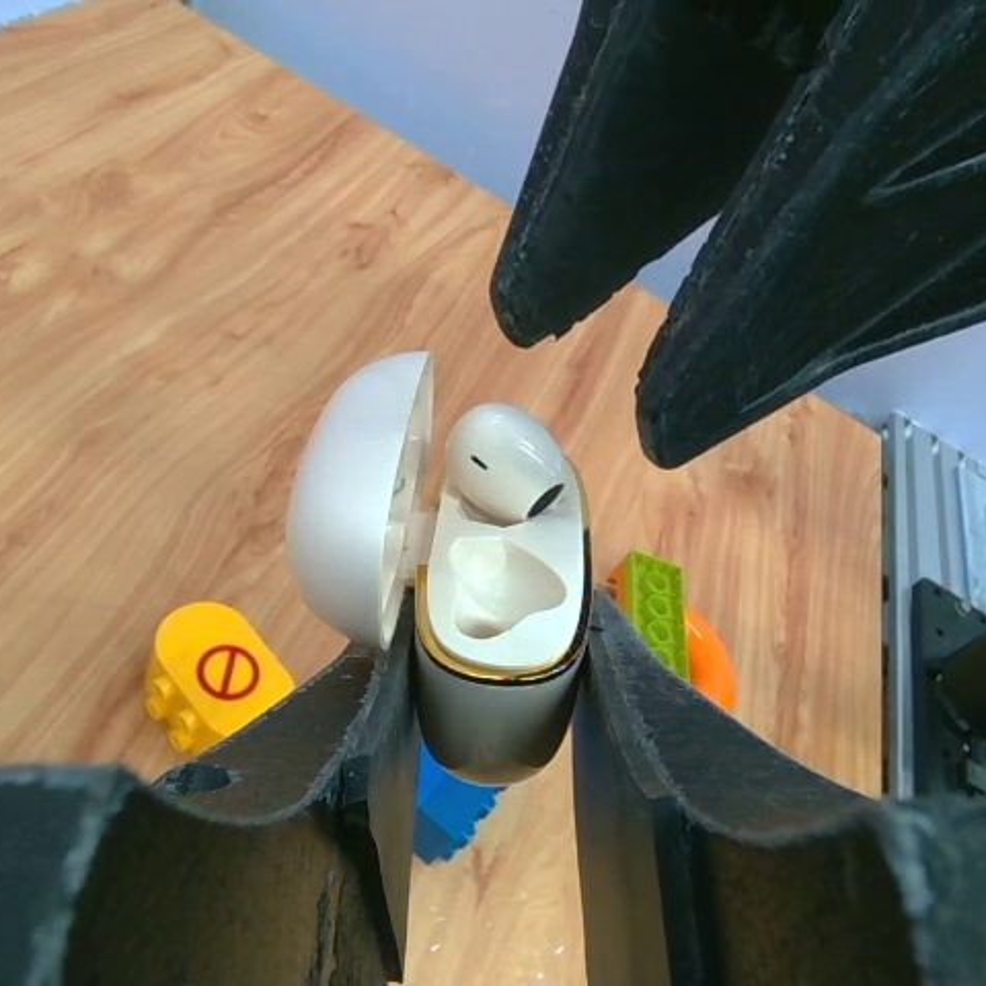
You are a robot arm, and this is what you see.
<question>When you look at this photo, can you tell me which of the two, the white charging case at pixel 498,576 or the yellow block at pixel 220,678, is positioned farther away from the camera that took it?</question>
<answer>The yellow block sits farther back.</answer>
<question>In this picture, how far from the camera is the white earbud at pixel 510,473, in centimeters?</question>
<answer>Depth: 12.6cm.</answer>
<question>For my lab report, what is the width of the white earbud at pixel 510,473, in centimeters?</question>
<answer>Best guess: 1.8cm.</answer>
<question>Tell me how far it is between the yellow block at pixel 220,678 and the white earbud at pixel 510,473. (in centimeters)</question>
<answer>It's about 25.3cm.</answer>
